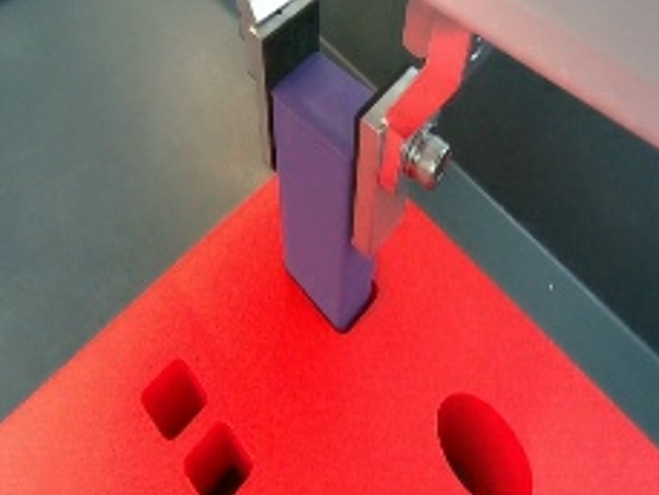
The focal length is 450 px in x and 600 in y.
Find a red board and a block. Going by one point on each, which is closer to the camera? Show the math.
Red board: pixel (223, 459), depth ≈ 17.6 cm
Block: pixel (317, 105), depth ≈ 13.1 cm
Comparison: 13.1 < 17.6
Closer to the camera: block
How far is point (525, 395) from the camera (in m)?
0.168
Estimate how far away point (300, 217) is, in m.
0.158
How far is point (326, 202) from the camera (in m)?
0.142
